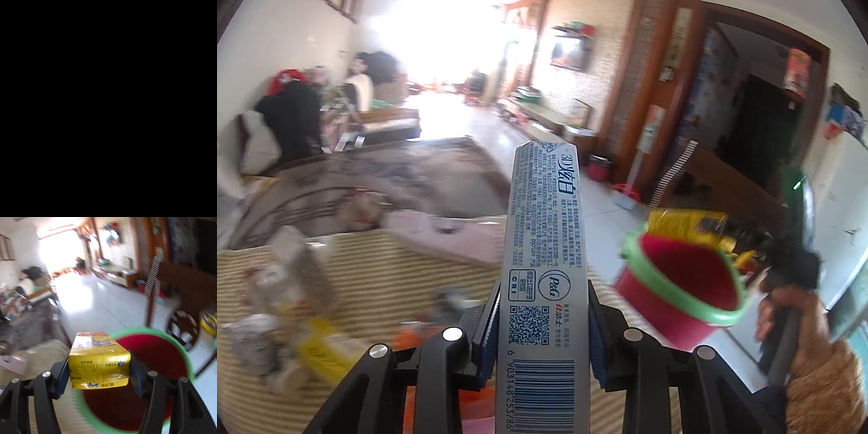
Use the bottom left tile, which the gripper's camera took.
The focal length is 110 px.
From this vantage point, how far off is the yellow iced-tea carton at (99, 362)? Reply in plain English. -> From the viewpoint of this photo, the yellow iced-tea carton at (99, 362) is 9.4 cm away.
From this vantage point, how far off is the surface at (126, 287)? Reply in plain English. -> From the viewpoint of this photo, the surface at (126, 287) is 254.2 cm away.
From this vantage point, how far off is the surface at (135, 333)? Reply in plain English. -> From the viewpoint of this photo, the surface at (135, 333) is 27.5 cm away.
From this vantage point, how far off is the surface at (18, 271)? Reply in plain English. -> From the viewpoint of this photo, the surface at (18, 271) is 210.7 cm away.
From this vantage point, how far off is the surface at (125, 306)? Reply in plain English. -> From the viewpoint of this photo, the surface at (125, 306) is 190.8 cm away.
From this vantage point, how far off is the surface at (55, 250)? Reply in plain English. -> From the viewpoint of this photo, the surface at (55, 250) is 361.8 cm away.
